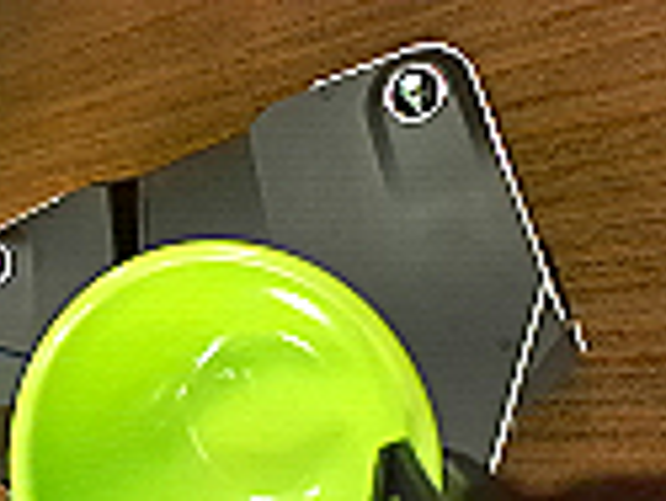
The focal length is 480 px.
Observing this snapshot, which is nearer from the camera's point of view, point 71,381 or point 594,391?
point 71,381

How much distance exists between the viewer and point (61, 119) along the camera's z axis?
903 mm

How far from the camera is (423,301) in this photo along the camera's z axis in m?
0.40

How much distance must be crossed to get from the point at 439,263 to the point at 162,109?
24.10 inches

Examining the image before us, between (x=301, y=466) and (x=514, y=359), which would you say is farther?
(x=514, y=359)

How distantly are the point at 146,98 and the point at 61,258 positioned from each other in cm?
35.7

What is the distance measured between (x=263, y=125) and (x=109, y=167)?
1.398ft

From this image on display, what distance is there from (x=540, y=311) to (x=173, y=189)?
17.39 inches

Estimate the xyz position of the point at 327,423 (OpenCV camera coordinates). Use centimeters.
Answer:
(-0.2, 5.8, 16.1)

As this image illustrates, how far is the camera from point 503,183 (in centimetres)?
39.0

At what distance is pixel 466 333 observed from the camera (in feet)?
1.24

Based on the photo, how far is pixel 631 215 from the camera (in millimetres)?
575

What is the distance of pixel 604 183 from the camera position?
23.03 inches

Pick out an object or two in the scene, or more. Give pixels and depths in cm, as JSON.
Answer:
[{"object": "light green bowl", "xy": [226, 386], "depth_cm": 16.3}]

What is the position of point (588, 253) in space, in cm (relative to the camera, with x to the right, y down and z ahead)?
(30.2, 0.3, 56.1)

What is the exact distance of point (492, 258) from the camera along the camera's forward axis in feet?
1.25

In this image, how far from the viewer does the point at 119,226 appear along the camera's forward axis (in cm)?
57.6

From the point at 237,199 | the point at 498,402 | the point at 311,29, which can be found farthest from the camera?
the point at 311,29
